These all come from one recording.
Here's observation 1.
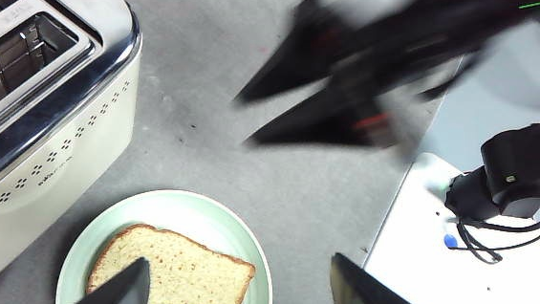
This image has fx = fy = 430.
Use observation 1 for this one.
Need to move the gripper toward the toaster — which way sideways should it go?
left

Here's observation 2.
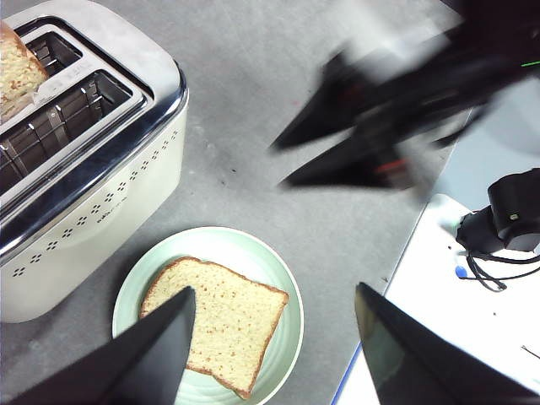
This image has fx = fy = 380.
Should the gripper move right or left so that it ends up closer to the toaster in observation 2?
left

